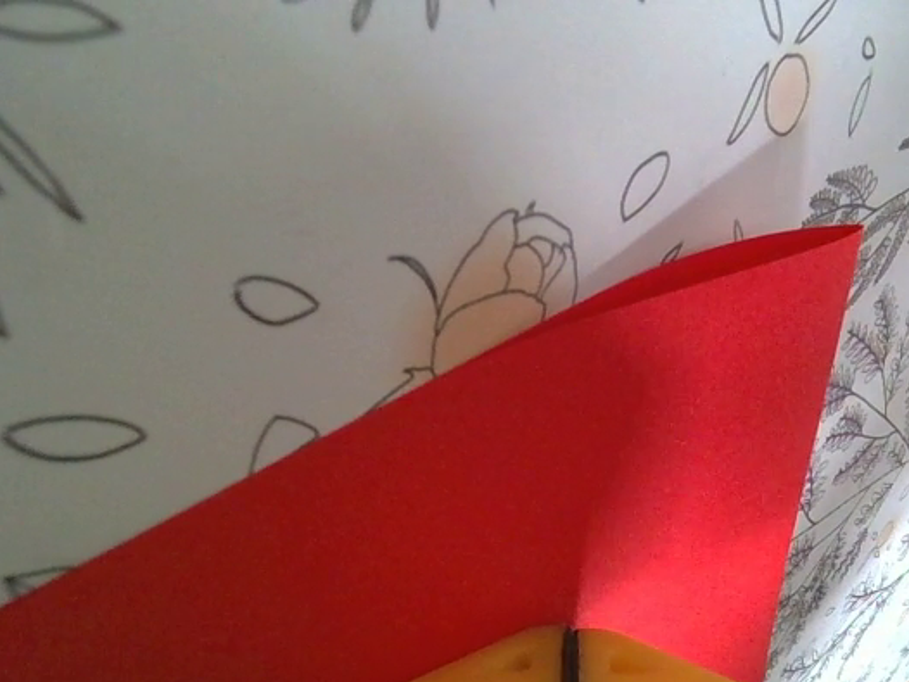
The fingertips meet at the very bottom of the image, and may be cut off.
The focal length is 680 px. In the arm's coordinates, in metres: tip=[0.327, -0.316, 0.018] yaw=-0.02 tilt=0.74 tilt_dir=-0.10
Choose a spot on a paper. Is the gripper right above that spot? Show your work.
Paper: at (514, 518)
Spot straight below the gripper: (558, 653)
Gap right in the image ≈ -0.009 m
Gap up in the image ≈ 0.030 m
Image right, in the arm's axes = (cos(yaw), sin(yaw)) = (cos(-0.02), sin(-0.02)) = (1.000, -0.020)
Image up, in the arm's axes = (-sin(yaw), cos(yaw)) = (0.020, 1.000)
Move = gap right * image right + gap up * image up = -0.009 * (1.000, -0.020) + 0.030 * (0.020, 1.000) = (-0.008, 0.030) m
Target = tip + move = (0.327, -0.316) + (-0.008, 0.030) = (0.319, -0.286) m
Length of the move = sqrt((-0.008)^2 + 0.030^2) = 0.031 m
Lined up (within 0.02 m)? 0.031 >= 0.02, so no
